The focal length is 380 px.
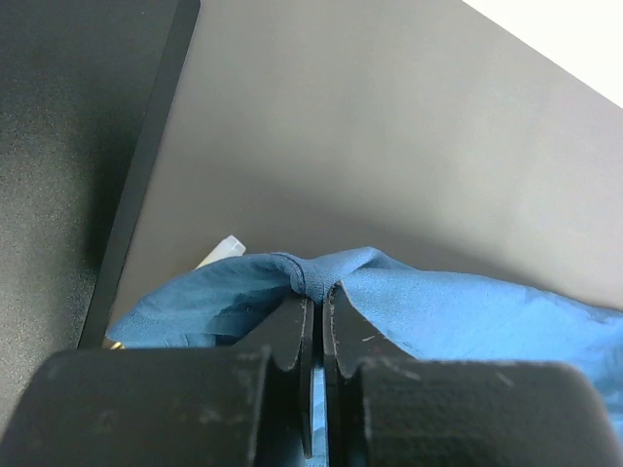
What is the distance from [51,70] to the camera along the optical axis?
0.174 meters

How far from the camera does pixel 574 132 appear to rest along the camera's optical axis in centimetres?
32.3

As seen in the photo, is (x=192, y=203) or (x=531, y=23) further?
(x=531, y=23)

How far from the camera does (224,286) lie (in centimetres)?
14.4

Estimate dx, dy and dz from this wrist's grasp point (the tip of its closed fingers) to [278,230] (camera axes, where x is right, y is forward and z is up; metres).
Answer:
(-0.024, 0.087, 0.022)

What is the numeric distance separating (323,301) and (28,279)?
164 millimetres

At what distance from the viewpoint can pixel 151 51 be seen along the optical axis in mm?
190

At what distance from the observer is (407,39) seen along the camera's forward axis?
246 millimetres

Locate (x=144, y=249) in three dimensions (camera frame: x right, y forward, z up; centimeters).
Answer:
(-9.4, 20.8, -0.8)

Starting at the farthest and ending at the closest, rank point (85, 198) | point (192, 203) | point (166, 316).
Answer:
point (192, 203) > point (85, 198) > point (166, 316)

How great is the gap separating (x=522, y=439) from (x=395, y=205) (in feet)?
0.797

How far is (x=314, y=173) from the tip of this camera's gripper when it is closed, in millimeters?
106

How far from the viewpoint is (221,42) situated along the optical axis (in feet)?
0.667

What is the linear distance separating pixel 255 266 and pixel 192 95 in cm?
11.6

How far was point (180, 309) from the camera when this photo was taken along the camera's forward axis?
5.81 inches

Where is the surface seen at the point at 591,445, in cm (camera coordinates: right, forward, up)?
(2.1, 2.9, -1.6)

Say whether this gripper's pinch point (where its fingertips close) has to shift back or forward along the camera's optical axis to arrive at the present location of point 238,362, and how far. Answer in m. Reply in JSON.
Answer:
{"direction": "back", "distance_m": 0.116}

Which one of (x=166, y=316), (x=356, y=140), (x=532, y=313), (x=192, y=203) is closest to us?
(x=166, y=316)

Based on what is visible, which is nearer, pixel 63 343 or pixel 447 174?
pixel 63 343

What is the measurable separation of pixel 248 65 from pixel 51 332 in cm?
17.7

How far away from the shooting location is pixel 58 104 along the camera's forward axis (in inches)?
7.02

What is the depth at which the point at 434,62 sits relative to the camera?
257mm

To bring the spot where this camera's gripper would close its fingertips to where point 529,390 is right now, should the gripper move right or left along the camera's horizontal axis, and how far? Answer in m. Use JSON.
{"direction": "right", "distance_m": 0.017}

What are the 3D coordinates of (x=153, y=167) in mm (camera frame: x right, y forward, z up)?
(-87, 202, 35)

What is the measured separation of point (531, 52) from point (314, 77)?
183 mm

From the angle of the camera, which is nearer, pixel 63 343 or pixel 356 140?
pixel 63 343
